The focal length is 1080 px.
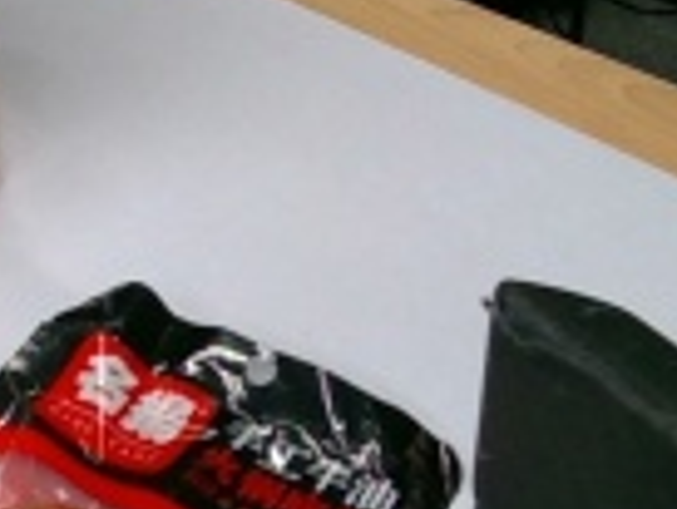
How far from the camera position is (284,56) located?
423 mm

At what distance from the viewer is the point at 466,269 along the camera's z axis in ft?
1.105

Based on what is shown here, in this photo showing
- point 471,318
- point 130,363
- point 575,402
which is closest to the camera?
point 575,402

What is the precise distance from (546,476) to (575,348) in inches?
0.46

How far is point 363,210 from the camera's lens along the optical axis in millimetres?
356

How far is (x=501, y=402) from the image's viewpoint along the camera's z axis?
0.338ft

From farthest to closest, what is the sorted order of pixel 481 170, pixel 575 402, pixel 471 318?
1. pixel 481 170
2. pixel 471 318
3. pixel 575 402

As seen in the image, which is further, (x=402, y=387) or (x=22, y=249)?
(x=22, y=249)

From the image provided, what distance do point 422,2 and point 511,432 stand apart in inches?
16.18

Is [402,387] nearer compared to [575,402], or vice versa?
[575,402]

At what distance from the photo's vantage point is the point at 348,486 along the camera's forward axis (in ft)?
0.859

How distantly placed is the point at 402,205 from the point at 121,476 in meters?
0.145

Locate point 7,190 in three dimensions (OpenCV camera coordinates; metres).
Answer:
(-0.113, -0.022, 0.355)

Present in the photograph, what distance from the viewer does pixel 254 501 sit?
25.4cm

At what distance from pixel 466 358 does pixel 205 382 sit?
0.075 m

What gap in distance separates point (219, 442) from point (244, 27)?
0.220 m

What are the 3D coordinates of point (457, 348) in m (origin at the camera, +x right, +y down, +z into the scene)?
(0.031, 0.026, 0.313)

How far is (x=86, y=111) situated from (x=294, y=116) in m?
0.076

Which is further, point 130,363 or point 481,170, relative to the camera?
point 481,170

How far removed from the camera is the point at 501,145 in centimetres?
38.3

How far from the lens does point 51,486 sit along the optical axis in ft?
0.802

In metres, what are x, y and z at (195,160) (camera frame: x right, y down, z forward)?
(-0.050, -0.033, 0.372)

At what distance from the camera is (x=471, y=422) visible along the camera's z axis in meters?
0.293
